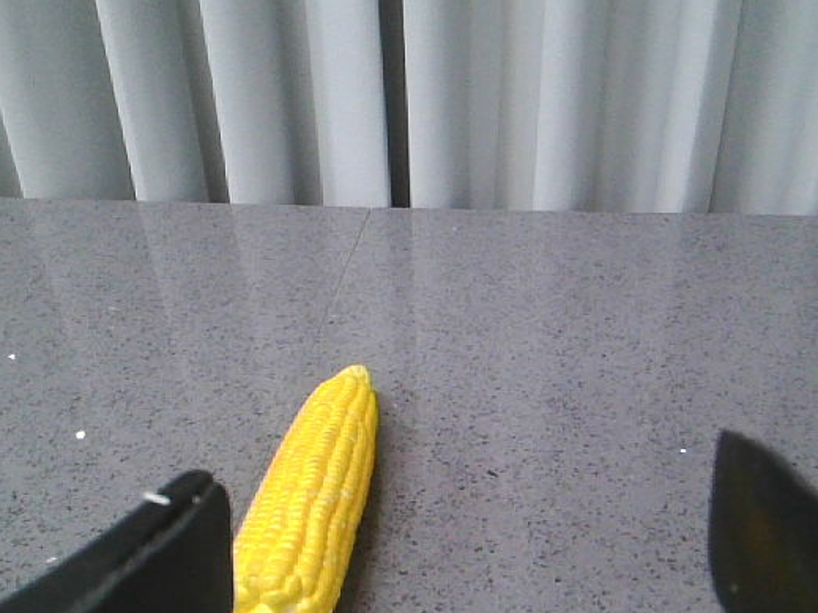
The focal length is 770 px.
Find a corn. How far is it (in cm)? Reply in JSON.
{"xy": [298, 530], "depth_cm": 31.1}
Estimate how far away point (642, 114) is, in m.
0.691
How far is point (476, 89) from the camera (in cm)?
69.7
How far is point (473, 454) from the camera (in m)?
0.425
